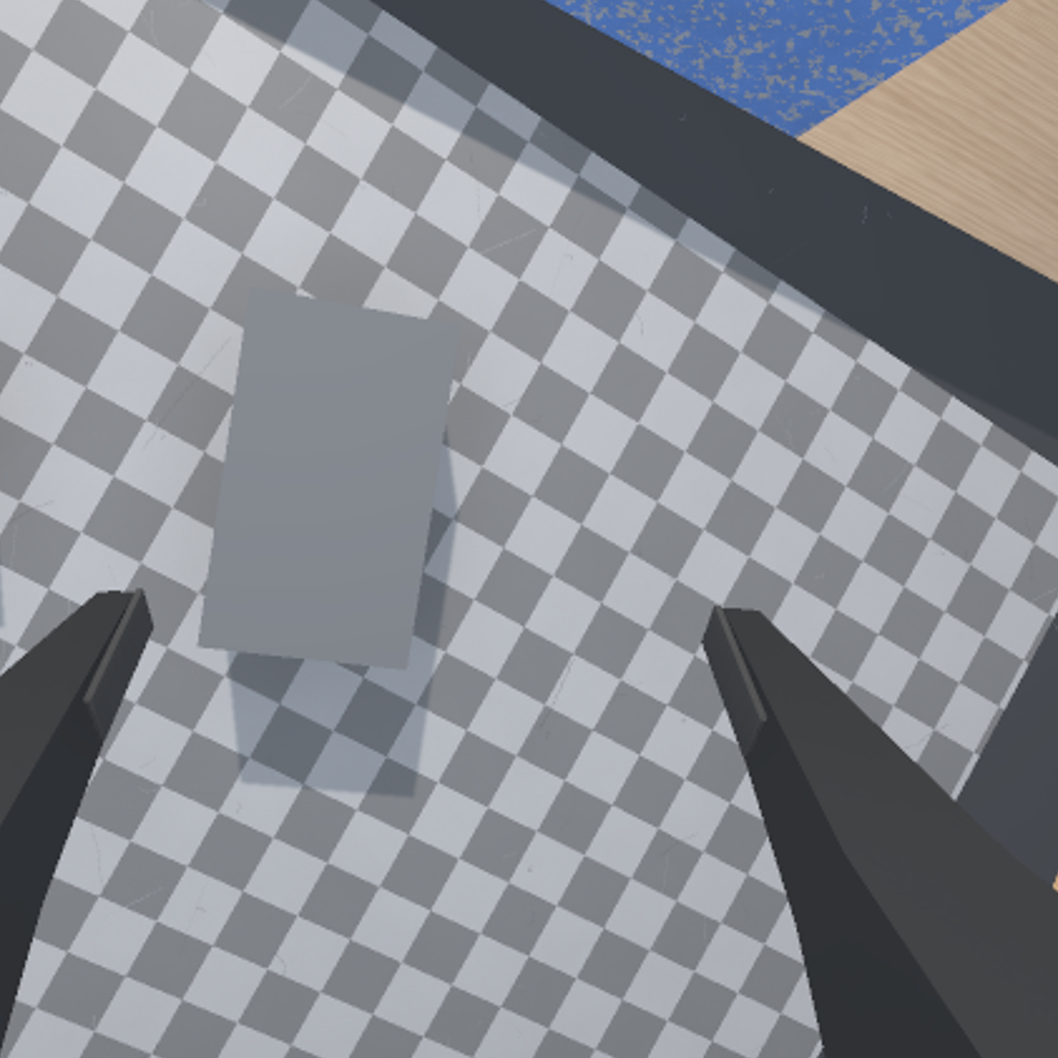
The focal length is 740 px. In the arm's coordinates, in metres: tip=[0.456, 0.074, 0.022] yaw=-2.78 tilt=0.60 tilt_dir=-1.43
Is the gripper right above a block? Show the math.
Block: pixel (327, 481)
Spot straight below the gripper: (375, 527)
Gap right in the image ≈ -0.012 m
Gap up in the image ≈ 0.012 m
Image right, in the arm's axes = (cos(yaw), sin(yaw)) = (cos(-2.78), sin(-2.78)) = (-0.935, -0.354)
Image up, in the arm's axes = (-sin(yaw), cos(yaw)) = (0.354, -0.935)
Move = gap right * image right + gap up * image up = -0.012 * (-0.935, -0.354) + 0.012 * (0.354, -0.935) = (0.015, -0.007) m
New position = tip + move = (0.456, 0.074) + (0.015, -0.007) = (0.471, 0.067) m
Distance to move = sqrt(0.015^2 + (-0.007)^2) = 0.017 m
Lined up (within 0.02 m)? 0.017 < 0.02, so yes
